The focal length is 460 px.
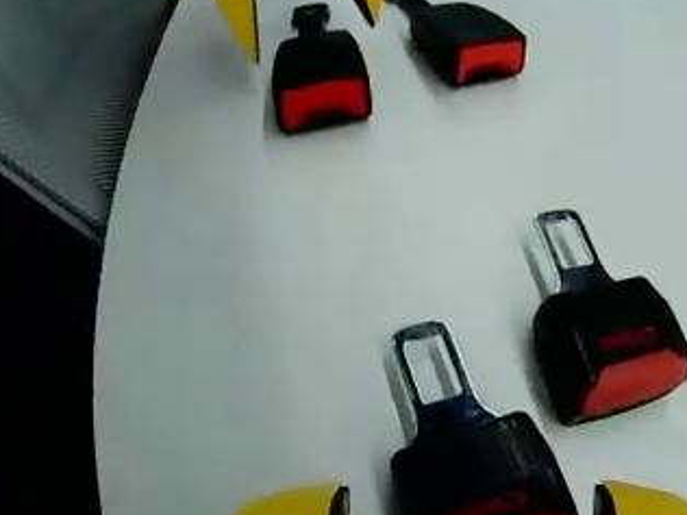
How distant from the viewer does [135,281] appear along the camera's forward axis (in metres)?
0.21

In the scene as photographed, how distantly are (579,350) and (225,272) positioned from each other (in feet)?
0.49

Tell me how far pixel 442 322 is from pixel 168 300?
4.80 inches

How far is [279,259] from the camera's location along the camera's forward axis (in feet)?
0.68

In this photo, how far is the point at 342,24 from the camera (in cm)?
32.1

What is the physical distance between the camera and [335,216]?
21.6cm

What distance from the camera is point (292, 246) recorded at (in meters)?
0.21

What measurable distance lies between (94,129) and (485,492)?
1.031 feet

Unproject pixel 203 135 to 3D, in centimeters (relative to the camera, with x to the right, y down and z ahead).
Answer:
(-8.6, -7.2, 26.2)

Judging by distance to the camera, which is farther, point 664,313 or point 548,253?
point 548,253

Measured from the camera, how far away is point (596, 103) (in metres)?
0.26

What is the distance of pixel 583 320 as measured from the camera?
5.61 inches

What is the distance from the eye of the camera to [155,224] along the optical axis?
22.7 centimetres

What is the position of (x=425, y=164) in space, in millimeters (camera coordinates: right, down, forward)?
(41, -48, 231)

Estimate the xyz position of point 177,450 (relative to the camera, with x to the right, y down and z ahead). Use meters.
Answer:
(-0.068, 0.072, 0.161)

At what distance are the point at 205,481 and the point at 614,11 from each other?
453 millimetres

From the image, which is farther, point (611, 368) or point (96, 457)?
point (96, 457)

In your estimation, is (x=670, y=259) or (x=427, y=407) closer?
(x=427, y=407)

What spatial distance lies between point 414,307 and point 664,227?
0.14 m

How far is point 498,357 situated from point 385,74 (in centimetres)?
19.5

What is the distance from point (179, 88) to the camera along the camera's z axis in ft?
0.98

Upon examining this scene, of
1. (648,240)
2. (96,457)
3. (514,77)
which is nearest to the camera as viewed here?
(96,457)

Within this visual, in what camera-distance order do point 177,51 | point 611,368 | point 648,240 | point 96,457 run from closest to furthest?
point 611,368 < point 96,457 < point 648,240 < point 177,51
